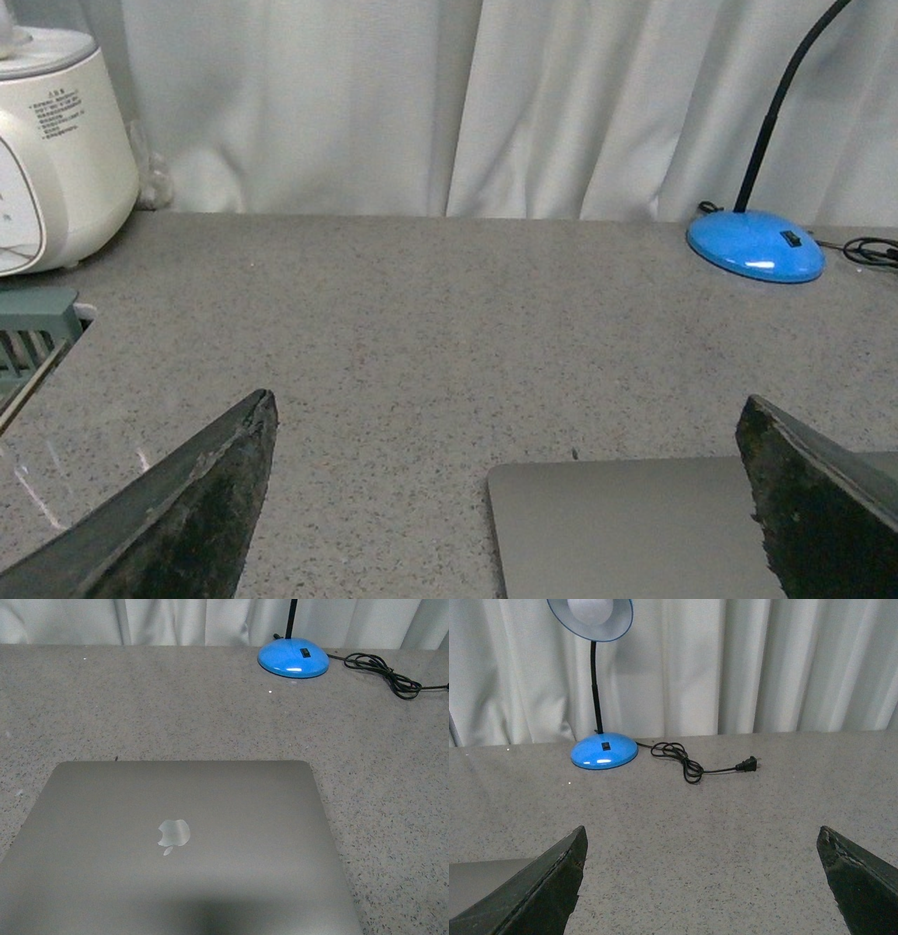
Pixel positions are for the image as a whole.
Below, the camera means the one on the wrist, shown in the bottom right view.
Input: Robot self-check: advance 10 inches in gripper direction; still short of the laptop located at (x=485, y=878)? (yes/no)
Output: no
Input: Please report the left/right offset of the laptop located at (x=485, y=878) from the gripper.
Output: About 23.0 centimeters left.
